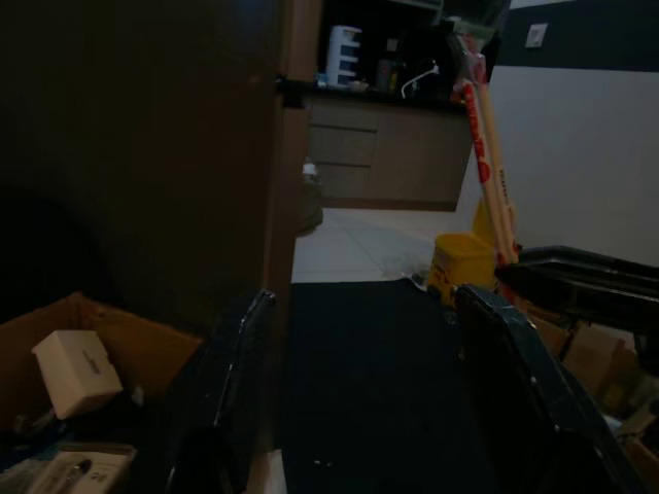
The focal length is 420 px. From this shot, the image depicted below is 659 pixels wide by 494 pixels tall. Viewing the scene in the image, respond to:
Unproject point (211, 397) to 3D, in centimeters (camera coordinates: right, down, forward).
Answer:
(-2.0, 2.5, 6.8)

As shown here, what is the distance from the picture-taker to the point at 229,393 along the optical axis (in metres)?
0.069

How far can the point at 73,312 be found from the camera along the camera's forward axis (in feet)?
1.914

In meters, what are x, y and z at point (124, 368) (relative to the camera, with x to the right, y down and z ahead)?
(-0.302, 0.180, 0.602)

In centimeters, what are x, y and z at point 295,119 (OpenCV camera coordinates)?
(-6.6, -21.1, 71.2)

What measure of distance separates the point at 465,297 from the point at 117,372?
0.635 m

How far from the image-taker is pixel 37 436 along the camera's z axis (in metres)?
0.526

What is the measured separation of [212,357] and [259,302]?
0.90 inches

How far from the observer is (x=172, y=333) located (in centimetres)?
56.2

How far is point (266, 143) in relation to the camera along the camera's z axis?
2.336ft

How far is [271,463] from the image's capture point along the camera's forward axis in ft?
3.126

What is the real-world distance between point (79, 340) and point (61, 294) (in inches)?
3.07

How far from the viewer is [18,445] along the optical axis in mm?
510

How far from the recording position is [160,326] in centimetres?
56.9

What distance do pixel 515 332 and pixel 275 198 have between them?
0.690 metres

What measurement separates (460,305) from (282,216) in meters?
0.674

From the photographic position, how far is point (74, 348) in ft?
1.798
